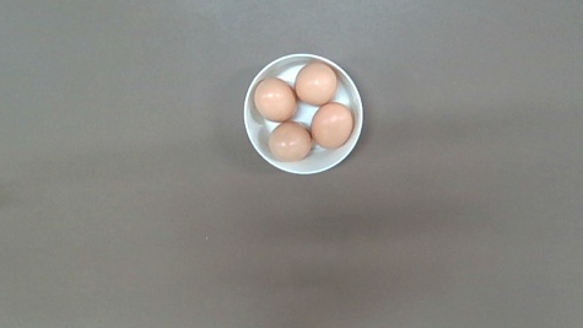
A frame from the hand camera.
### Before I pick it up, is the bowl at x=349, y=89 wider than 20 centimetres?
no

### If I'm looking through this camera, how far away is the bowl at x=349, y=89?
18.8 inches

